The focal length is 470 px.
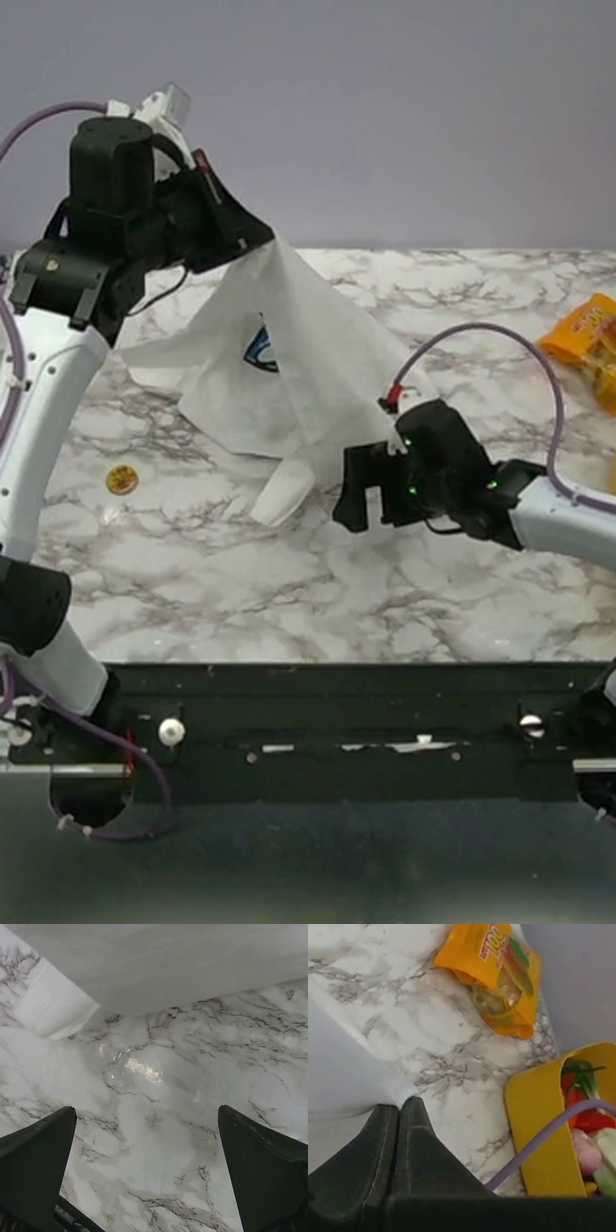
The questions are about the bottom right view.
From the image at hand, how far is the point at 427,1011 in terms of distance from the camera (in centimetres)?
66.9

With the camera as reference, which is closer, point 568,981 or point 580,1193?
point 580,1193

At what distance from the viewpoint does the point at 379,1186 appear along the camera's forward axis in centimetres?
7.9

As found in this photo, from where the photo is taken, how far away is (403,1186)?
7.9 cm

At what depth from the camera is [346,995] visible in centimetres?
57.7

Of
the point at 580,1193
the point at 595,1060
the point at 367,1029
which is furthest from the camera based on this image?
the point at 595,1060

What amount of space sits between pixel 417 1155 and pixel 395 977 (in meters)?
0.568

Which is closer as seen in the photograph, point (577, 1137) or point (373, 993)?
point (373, 993)

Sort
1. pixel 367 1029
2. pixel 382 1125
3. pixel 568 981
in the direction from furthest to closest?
pixel 568 981 > pixel 367 1029 > pixel 382 1125

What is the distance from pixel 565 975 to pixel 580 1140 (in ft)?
1.091

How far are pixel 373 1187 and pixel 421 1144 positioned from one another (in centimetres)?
2.4

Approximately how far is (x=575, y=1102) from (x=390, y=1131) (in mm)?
708

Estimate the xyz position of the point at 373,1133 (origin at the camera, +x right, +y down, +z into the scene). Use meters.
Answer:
(-0.020, 0.013, 0.107)

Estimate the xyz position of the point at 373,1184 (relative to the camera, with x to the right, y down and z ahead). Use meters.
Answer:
(-0.015, 0.018, 0.080)

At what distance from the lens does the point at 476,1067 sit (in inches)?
28.30

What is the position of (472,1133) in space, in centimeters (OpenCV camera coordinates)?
(1.4, 7.9, 69.3)

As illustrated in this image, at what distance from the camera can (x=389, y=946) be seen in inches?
25.04

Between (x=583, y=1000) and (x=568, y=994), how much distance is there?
0.110 ft

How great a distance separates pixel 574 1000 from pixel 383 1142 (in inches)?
32.21

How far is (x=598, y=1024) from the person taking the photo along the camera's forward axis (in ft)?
2.809

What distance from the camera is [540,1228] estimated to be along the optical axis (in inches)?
1.32

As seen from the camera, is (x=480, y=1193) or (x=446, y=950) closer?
(x=480, y=1193)

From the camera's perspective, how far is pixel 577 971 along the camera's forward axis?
85.7 cm
